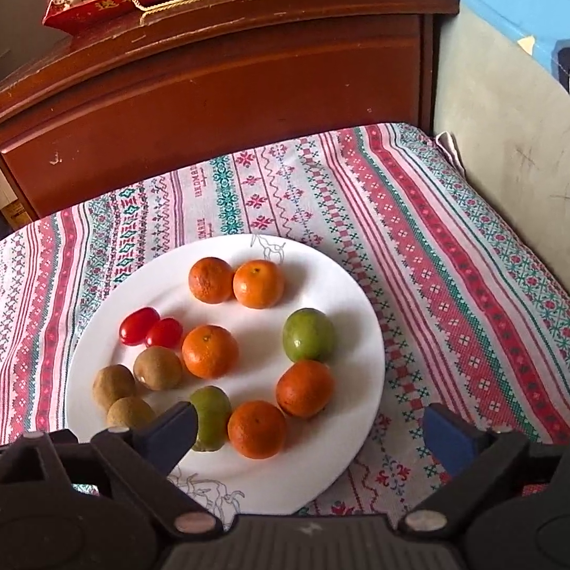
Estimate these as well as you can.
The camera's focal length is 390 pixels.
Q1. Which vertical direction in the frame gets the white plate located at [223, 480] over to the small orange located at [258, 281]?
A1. up

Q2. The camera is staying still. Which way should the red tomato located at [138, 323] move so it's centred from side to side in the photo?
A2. right

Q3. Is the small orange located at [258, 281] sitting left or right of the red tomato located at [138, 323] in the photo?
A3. right

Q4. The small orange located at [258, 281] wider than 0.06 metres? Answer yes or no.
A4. no

